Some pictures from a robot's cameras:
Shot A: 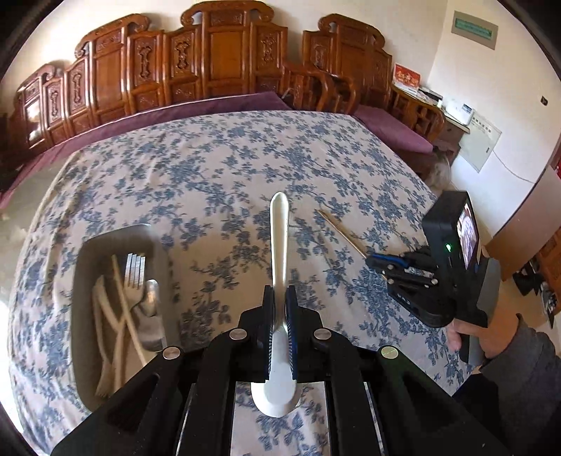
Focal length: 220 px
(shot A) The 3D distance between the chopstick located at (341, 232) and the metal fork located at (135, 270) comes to 28.8 cm.
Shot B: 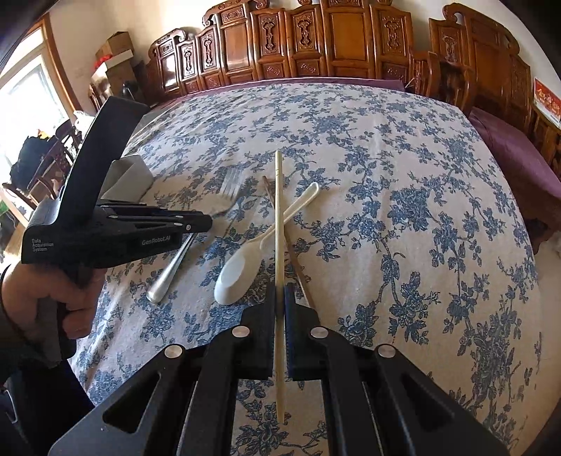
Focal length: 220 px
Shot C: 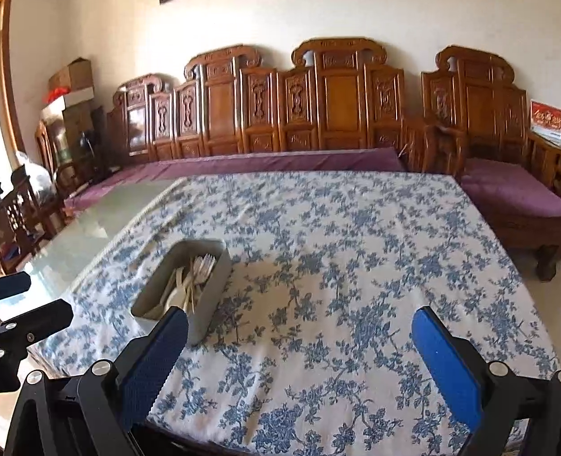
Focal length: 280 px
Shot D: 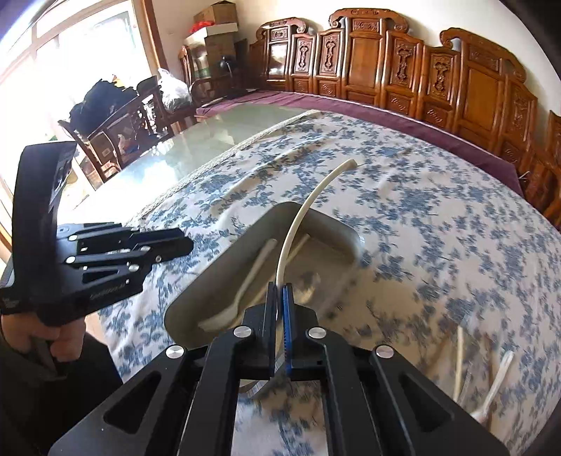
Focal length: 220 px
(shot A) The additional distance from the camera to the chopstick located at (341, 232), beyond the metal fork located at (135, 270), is 11.1 cm.
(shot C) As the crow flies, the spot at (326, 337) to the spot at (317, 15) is 160.2 cm.
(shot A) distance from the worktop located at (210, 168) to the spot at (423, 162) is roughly 119.4 cm
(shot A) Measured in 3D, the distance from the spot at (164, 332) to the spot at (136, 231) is 13.5 cm.
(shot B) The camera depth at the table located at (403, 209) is 19.5 cm.
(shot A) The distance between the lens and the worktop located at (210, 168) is 38.1 cm.
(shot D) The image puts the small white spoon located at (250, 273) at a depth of 26.2 cm.
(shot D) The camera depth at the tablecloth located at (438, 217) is 28.9 cm.
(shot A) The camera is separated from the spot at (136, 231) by 22.2 cm.
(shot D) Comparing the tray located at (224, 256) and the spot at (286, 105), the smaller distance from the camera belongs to the tray located at (224, 256).
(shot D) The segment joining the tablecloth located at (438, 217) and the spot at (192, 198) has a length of 44.9 cm.
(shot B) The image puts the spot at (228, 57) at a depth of 104.1 cm.
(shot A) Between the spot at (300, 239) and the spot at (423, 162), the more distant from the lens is the spot at (423, 162).
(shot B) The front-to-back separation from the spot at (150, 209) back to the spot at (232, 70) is 92.3 cm.
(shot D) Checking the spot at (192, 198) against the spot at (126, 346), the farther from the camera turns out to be the spot at (192, 198).
